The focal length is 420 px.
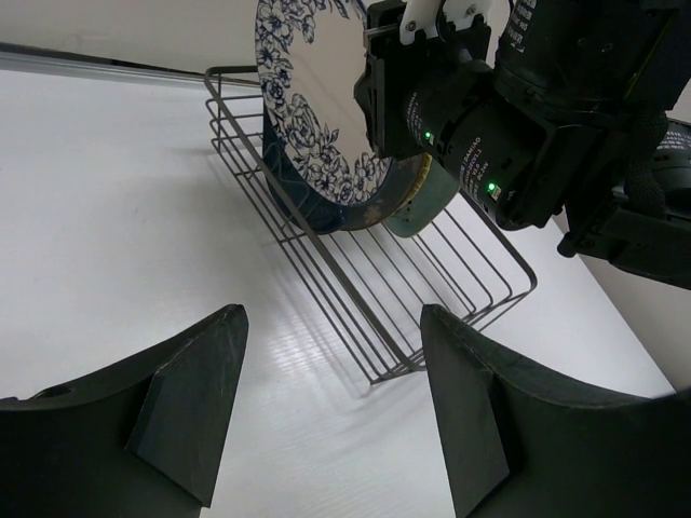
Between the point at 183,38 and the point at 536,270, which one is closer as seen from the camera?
the point at 183,38

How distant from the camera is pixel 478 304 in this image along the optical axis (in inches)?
23.66

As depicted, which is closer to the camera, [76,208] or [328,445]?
[328,445]

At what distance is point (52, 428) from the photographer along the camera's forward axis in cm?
5.3

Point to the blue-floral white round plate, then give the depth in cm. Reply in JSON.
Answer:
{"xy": [313, 97], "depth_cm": 40.3}

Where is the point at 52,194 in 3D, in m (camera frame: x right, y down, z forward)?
(-0.304, -0.072, 0.429)

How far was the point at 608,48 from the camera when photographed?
0.16m

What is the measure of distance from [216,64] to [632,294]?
822mm

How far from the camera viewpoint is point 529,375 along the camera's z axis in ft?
0.27

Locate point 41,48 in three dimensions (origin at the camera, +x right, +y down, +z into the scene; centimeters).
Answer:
(-38.0, -26.8, 51.7)

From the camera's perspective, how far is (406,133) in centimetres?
27.9

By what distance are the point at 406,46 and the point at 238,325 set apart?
187mm

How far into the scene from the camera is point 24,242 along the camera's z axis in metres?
0.39

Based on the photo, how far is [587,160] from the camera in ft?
0.64

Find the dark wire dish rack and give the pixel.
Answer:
[432,291]

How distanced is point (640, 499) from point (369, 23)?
10.20 inches

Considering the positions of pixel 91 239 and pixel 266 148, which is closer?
pixel 91 239

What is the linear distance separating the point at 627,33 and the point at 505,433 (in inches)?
6.57

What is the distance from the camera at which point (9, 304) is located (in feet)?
1.16
